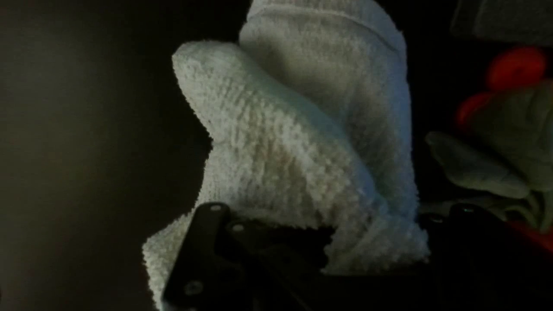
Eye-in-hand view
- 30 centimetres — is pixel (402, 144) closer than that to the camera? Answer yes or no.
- Yes
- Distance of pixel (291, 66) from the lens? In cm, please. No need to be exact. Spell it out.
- Fourteen centimetres
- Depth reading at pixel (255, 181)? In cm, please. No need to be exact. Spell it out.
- Twelve centimetres
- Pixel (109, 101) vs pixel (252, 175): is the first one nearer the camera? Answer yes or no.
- No
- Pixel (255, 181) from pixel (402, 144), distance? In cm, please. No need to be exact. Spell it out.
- Six centimetres
